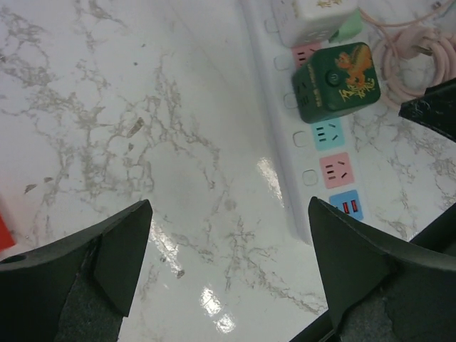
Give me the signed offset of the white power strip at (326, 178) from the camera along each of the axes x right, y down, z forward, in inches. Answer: 4.0, 0.3, 11.8
